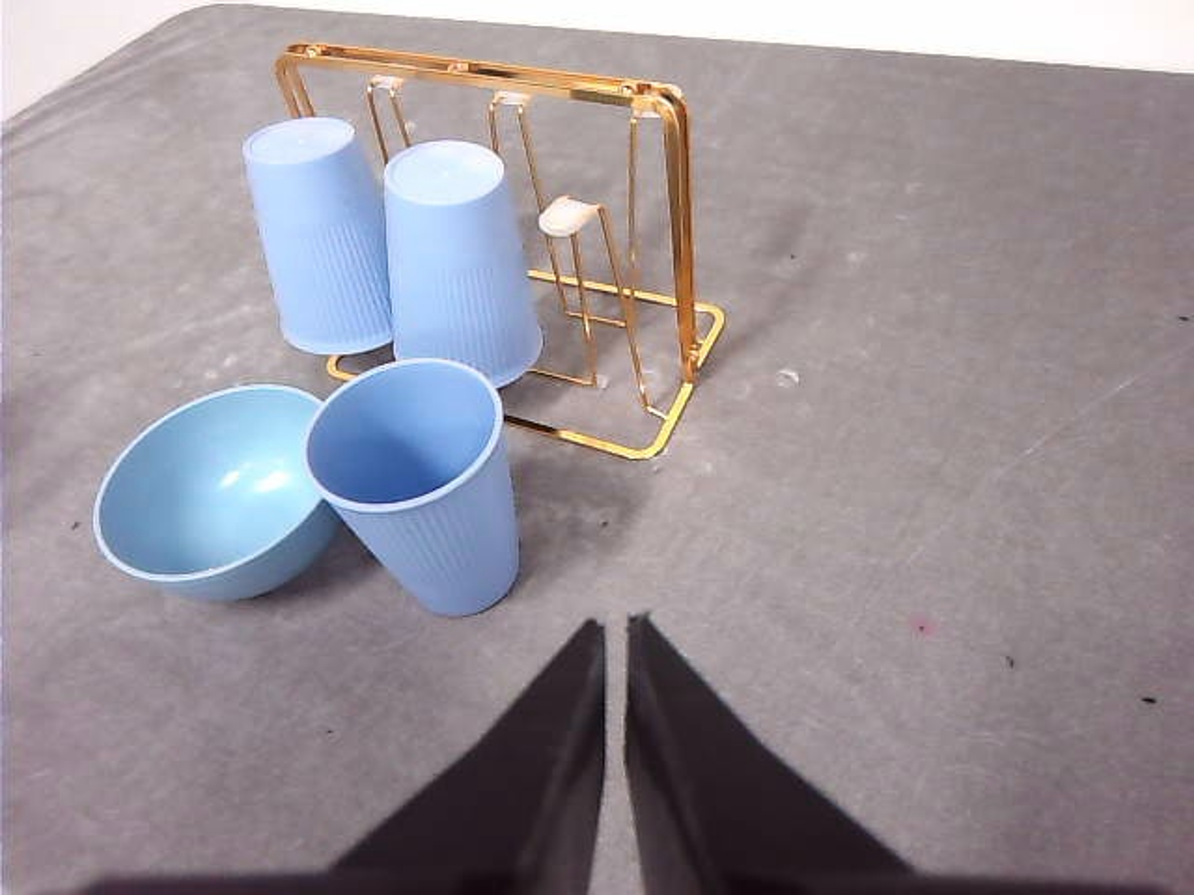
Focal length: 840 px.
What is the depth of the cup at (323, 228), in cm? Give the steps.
Actual size ~ 12.4 cm
Endpoints: (299, 117), (350, 353)
Size in the image = sqrt((350 - 299)**2 + (353 - 117)**2) = 241 px
Depth = focal length * actual size / size in the image = 840 * 12.4 / 241 = 43.2 cm
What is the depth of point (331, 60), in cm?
42.7
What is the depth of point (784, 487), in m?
0.430
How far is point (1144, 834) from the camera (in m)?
0.308
